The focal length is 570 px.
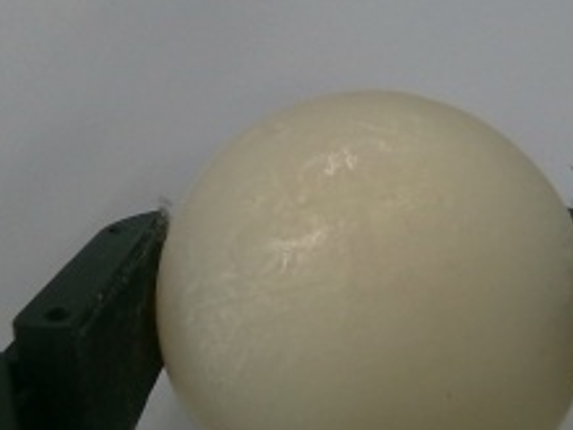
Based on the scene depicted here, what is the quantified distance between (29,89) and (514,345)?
0.14 metres

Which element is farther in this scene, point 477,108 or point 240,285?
point 477,108

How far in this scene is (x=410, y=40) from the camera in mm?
160

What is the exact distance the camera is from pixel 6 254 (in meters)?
0.14

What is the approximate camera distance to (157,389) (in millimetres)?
127

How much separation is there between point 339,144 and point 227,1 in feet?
0.35

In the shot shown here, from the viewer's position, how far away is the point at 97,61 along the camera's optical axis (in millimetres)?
162

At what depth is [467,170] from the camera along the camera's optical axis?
0.08 metres

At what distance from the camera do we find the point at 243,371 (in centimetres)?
7.3

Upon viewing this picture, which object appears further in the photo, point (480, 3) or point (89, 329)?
point (480, 3)

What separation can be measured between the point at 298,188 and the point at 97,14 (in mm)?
122

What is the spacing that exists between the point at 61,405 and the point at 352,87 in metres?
0.11

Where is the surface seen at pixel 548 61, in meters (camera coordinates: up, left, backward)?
(0.043, -0.074, -0.156)

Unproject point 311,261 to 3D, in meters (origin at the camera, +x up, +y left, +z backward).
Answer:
(-0.006, -0.003, -0.073)

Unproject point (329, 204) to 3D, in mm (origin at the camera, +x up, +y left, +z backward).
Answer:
(1, -6, -74)

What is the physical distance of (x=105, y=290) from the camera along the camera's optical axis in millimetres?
74

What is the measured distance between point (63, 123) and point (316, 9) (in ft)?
0.26

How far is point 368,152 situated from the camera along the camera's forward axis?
0.08 metres

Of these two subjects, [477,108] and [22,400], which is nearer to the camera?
[22,400]

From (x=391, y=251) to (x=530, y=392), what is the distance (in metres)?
0.03

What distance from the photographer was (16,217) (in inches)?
5.80
